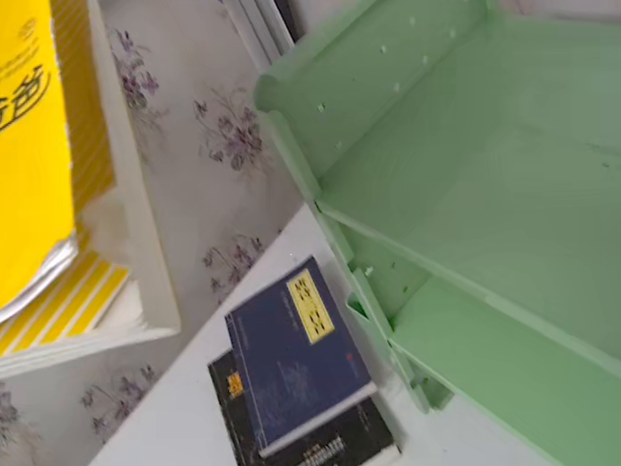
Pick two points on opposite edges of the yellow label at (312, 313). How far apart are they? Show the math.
True size ≈ 8.1 cm
Endpoints: (296, 276), (323, 337)
Size in pixels = √((323 - 296)² + (337 - 276)²) = 67 px
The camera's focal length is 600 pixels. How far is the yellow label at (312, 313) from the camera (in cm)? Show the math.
Distance = focal length · true size / size in pixels = 600 · 8.1 / 67 = 72.5 cm
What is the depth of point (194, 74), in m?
0.804
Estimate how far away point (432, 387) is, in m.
0.556
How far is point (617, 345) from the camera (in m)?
0.237
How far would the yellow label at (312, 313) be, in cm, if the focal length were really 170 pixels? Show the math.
Distance = focal length · true size / size in pixels = 170 · 8.1 / 67 = 20.6 cm
